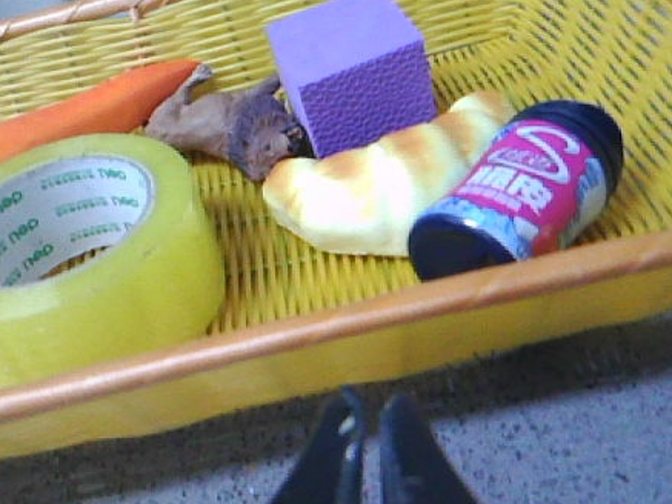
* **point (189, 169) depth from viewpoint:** 30 cm
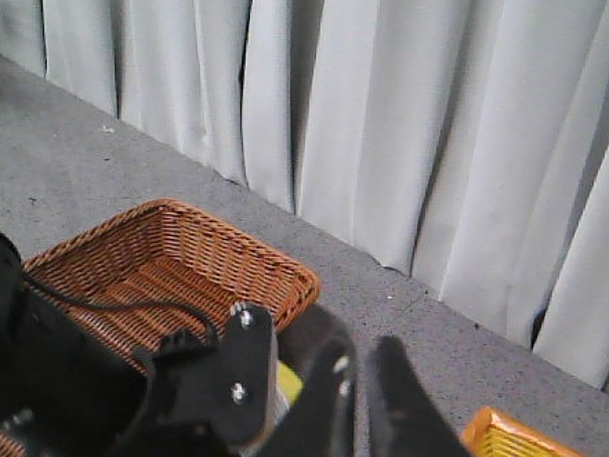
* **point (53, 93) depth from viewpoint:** 111 cm
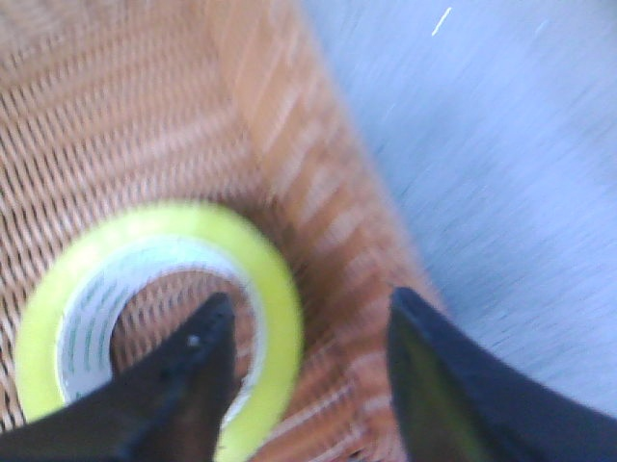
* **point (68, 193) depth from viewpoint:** 25 cm
